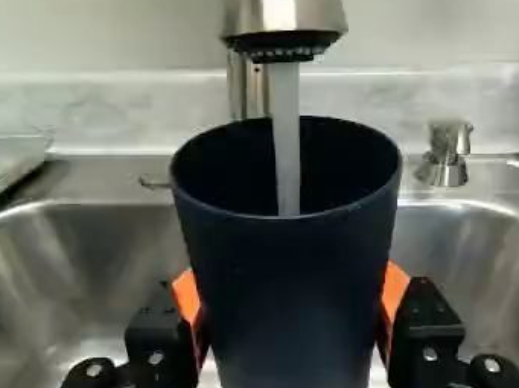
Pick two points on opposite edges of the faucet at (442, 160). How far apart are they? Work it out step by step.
True size ≈ 6.3 cm
Edge pixels: (439, 184), (447, 121)
Apparent size = √((447 - 439)² + (184 - 121)²) = 64 px
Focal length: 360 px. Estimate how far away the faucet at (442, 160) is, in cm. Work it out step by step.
Depth = focal length × true size / apparent size = 360 × 6.3 / 64 = 35.4 cm
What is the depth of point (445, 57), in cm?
41.3
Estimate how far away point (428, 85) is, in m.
0.414
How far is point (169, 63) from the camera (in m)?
0.436
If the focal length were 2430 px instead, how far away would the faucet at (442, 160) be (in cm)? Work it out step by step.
Depth = focal length × true size / apparent size = 2430 × 6.3 / 64 = 239.2 cm
